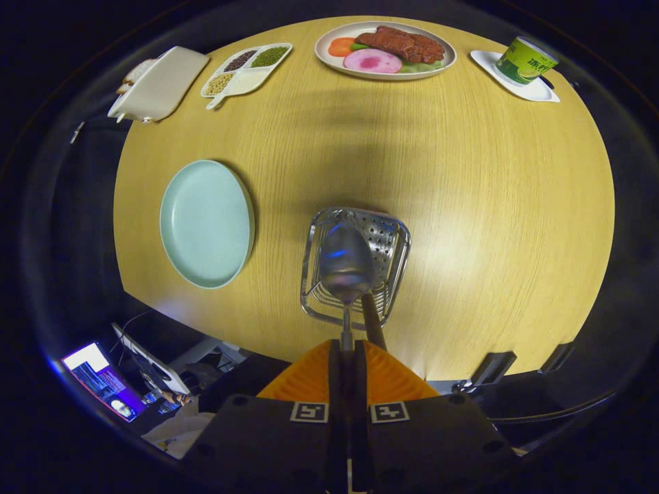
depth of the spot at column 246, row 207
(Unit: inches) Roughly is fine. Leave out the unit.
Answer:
10
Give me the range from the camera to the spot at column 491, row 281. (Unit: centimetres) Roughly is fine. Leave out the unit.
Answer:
22
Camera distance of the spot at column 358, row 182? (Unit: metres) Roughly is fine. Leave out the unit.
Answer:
0.24
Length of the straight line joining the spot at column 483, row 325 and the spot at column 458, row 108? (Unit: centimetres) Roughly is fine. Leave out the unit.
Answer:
33
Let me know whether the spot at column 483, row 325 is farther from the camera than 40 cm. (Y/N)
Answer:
N
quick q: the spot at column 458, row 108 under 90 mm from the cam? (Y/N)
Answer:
N
